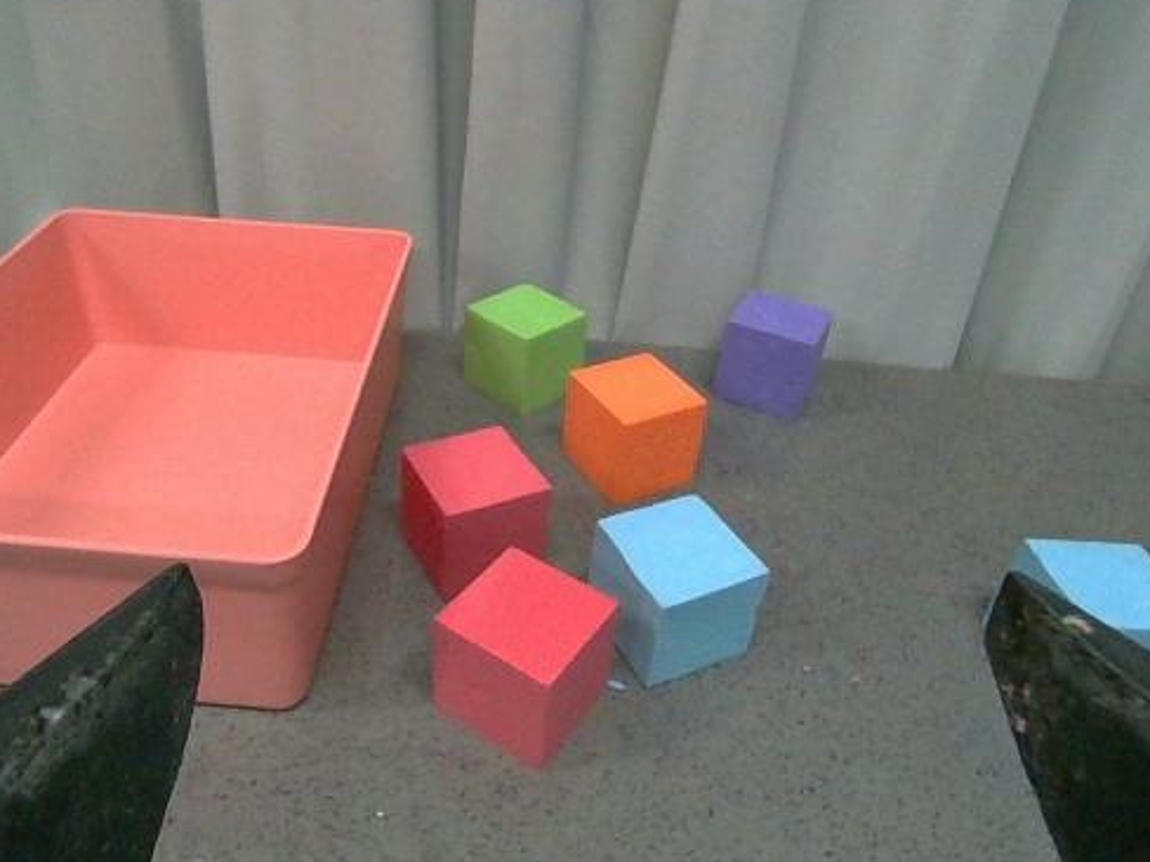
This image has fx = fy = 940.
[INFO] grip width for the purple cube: 2.5 inches.
